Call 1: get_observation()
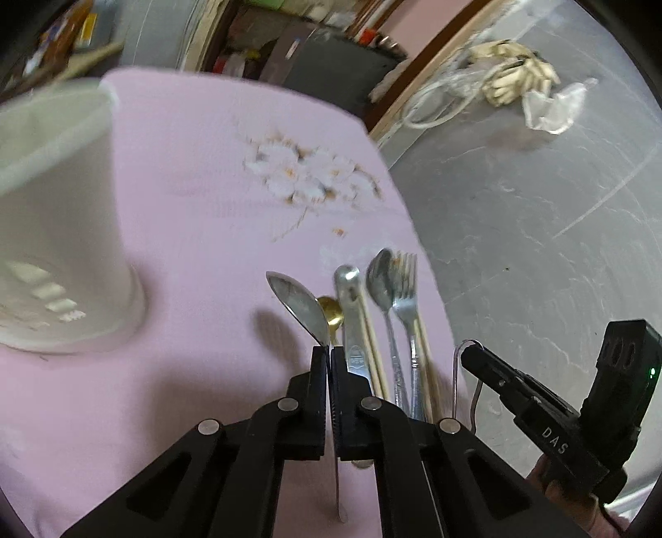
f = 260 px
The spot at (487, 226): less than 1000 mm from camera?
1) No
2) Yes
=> 2
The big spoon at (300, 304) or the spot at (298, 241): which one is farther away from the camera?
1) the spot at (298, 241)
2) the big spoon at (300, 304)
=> 1
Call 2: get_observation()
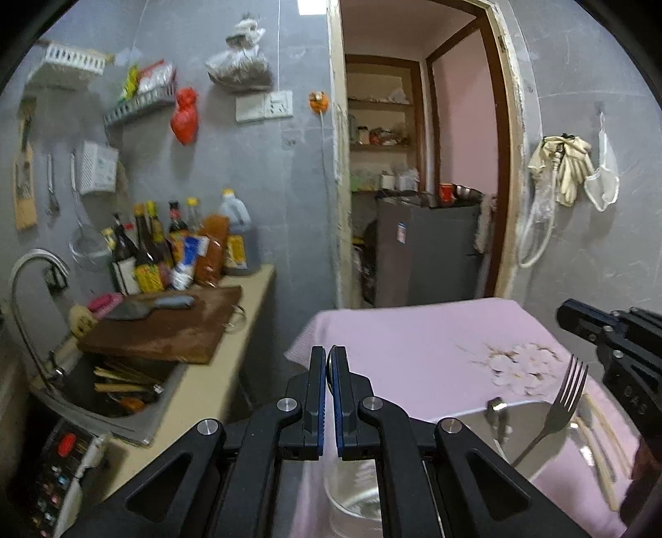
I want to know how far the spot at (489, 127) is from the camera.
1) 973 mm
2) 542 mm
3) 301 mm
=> 1
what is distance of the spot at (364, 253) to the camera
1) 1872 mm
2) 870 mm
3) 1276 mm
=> 1
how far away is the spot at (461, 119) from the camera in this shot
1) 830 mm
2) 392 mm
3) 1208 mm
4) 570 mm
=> 3
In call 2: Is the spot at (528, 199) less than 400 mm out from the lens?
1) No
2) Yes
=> 1
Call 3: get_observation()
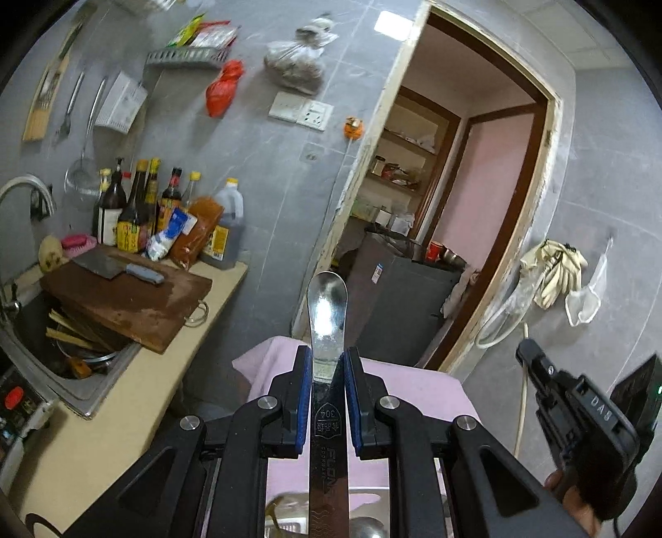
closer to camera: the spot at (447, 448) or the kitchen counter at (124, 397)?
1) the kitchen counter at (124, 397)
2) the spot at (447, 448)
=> 2
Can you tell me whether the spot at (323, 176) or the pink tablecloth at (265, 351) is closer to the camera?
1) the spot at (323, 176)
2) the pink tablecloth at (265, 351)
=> 2
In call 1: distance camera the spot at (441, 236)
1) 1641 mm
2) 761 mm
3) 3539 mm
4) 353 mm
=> 2
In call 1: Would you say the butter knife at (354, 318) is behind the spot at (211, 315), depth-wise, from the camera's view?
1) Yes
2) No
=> 1
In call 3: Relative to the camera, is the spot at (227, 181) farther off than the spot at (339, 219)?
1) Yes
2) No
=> 2
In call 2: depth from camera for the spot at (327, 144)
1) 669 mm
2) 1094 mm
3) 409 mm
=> 1
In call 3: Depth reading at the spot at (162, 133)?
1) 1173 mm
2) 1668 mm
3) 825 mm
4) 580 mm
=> 4
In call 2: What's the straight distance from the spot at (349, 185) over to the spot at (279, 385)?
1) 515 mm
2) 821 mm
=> 2
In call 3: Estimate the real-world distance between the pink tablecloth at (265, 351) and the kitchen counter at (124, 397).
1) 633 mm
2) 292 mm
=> 2
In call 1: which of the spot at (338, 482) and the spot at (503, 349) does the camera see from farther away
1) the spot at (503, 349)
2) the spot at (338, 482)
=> 1
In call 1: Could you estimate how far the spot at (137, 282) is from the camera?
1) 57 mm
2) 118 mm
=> 2
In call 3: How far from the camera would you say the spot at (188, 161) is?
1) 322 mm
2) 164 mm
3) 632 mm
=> 3
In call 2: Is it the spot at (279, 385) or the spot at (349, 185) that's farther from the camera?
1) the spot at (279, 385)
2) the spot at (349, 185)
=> 1
